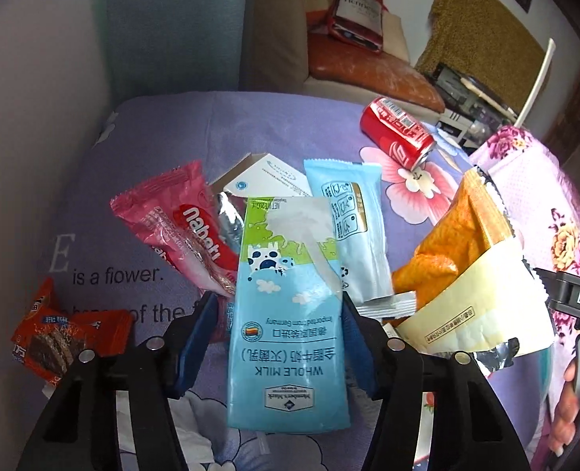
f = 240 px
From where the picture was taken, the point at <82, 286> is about 140 millimetres away.
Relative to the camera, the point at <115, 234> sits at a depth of 168 millimetres.
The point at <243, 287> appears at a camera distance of 111 millimetres.
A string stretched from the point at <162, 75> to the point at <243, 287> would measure 374 millimetres.
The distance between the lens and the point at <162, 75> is 286 millimetres.
